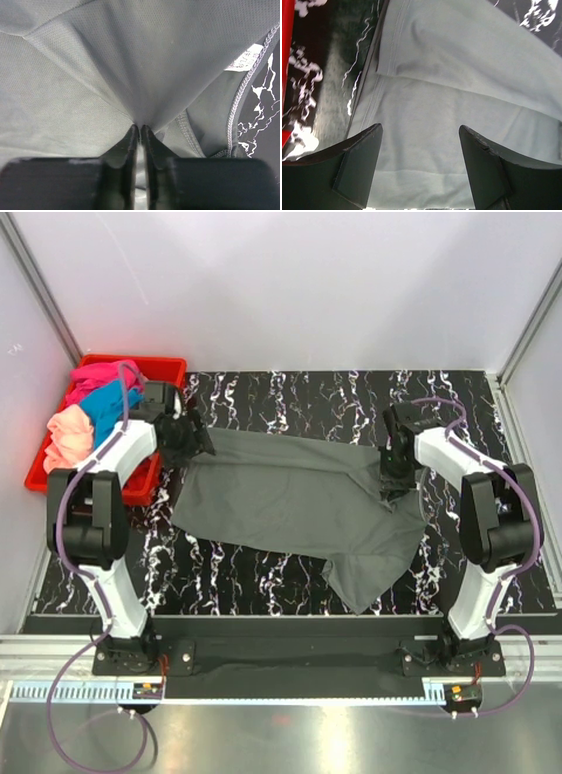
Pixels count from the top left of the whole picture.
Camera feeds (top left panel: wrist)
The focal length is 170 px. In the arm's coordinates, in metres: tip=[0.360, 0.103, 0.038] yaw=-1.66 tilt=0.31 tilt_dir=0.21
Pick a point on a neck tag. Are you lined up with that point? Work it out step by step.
Neck tag: at (245, 59)
Going straight down, the gripper lands at: (142, 112)
Error right in the image ≈ 0.083 m
Error up in the image ≈ 0.055 m
Image right, in the arm's axes = (cos(yaw), sin(yaw)) = (cos(-1.66), sin(-1.66)) = (-0.089, -0.996)
Image up, in the arm's axes = (-sin(yaw), cos(yaw)) = (0.996, -0.089)
Move = error right × image right + error up × image up = 0.083 × (-0.089, -0.996) + 0.055 × (0.996, -0.089) = (0.047, -0.088) m
Goal = tip + move = (0.360, 0.103) + (0.047, -0.088) = (0.407, 0.015) m
Length of the move = √(0.047² + (-0.088)²) = 0.100 m
Lined up (within 0.02 m)? 0.100 ≥ 0.02, so no
